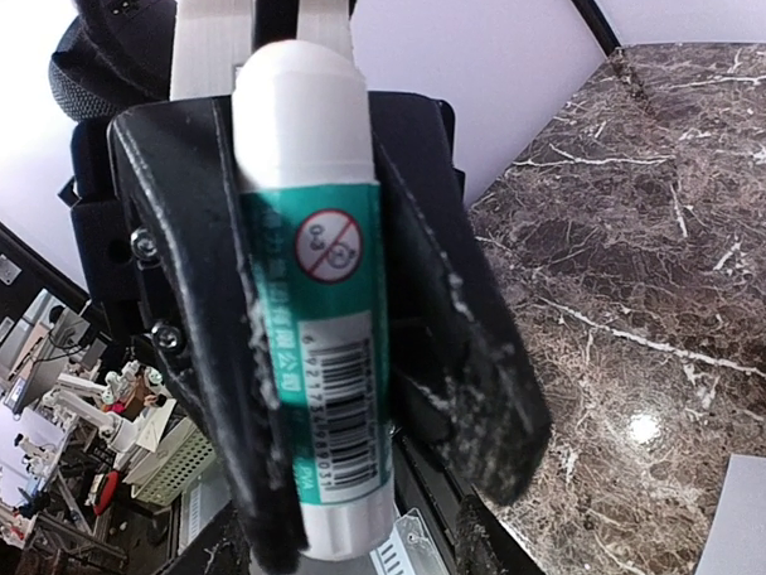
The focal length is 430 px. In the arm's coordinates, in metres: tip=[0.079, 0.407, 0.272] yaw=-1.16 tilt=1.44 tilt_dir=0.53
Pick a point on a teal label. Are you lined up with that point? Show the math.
Teal label: pixel (316, 236)
Where the gripper would land if lowered vertically: (352, 516)
Gap right in the image ≈ 0.043 m, after correcting for the viewing angle (in raw pixels, the point is left of the landing spot)
Gap up in the image ≈ 0.006 m
Image right, in the arm's axes = (cos(yaw), sin(yaw)) = (cos(-1.16), sin(-1.16)) = (0.399, -0.917)
Image up, in the arm's axes = (-sin(yaw), cos(yaw)) = (0.917, 0.399)
Move = gap right × image right + gap up × image up = 0.043 × (0.399, -0.917) + 0.006 × (0.917, 0.399) = (0.023, -0.037) m
Goal = tip + move = (0.079, 0.407) + (0.023, -0.037) = (0.102, 0.370) m
Distance to move = √(0.023² + (-0.037)²) = 0.044 m
Lined up (within 0.02 m)? 0.044 ≥ 0.02, so no
